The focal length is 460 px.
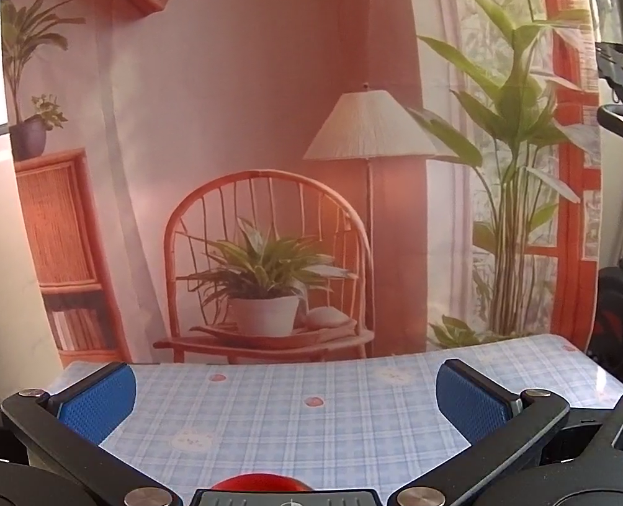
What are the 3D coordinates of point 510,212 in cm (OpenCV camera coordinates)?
(39.7, -8.0, 86.3)

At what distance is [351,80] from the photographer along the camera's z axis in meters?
0.79

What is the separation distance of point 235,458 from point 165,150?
1.878 feet

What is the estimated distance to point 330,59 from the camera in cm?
78.3

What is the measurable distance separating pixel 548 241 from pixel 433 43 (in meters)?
0.46

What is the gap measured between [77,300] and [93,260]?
113 millimetres

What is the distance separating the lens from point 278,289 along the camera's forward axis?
3.031 feet

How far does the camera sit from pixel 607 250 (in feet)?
3.89

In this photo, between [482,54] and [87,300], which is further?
[87,300]

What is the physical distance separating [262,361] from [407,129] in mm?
554

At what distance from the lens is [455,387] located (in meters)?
0.12

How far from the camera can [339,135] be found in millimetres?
825

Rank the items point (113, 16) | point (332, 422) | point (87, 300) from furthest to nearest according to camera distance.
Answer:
point (87, 300) > point (113, 16) > point (332, 422)

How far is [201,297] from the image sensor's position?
3.075 ft

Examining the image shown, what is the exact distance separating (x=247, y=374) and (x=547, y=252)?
2.111 ft

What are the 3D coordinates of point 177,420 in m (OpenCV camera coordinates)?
(-0.199, 0.252, 0.646)

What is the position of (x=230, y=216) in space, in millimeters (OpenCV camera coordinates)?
(-154, -71, 879)

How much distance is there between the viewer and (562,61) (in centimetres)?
76.2

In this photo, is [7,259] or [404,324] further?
[7,259]

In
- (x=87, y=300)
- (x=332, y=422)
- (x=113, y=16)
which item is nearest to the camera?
(x=332, y=422)

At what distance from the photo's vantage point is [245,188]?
33.91 inches

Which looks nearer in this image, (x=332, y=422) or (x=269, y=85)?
(x=332, y=422)

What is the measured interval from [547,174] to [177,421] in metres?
0.81
